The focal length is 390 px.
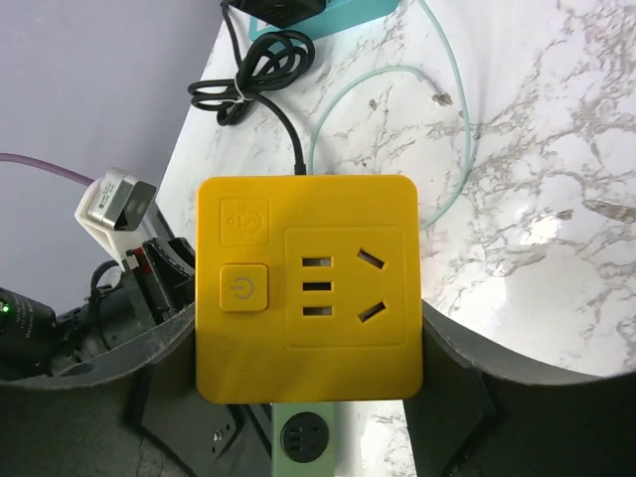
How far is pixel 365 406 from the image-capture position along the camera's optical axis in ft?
0.983

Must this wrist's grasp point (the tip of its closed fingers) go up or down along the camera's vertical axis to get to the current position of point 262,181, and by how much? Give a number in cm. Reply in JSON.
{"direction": "up", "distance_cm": 3.6}

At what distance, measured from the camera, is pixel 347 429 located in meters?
0.310

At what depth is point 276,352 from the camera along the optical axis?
9.7 centimetres

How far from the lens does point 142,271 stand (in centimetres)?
27.6

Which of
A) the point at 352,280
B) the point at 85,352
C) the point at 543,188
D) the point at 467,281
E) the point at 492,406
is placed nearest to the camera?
the point at 492,406

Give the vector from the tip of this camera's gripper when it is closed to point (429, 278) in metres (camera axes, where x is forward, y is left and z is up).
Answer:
(0.121, -0.081, -0.007)

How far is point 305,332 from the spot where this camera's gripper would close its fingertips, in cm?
5.2

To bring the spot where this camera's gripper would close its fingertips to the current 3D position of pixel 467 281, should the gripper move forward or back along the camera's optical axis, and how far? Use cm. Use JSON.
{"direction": "forward", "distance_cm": 10.2}

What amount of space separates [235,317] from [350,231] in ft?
0.120

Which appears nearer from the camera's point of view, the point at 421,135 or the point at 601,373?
the point at 601,373

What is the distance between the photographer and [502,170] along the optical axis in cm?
24.0

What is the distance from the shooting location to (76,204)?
58.9 cm

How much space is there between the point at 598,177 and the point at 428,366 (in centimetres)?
17.7

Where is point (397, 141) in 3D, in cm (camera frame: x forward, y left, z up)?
(29.5, -6.2, 7.4)

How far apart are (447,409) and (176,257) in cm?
23.6

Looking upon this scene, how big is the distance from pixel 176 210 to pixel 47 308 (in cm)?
28.3

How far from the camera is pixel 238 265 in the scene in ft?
0.323

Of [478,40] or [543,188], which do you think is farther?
[478,40]

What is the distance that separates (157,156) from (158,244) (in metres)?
0.392

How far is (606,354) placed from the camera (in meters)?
0.198

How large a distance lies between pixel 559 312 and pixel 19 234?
67.6 centimetres

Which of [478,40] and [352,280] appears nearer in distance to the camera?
[352,280]

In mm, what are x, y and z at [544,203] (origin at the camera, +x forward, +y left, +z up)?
(223, -132, 21)

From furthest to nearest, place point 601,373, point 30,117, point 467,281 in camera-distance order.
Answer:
point 30,117 > point 467,281 > point 601,373

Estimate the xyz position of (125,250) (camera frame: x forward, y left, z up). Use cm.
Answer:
(28.5, 14.0, -0.9)

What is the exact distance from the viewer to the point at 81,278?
2.222 feet
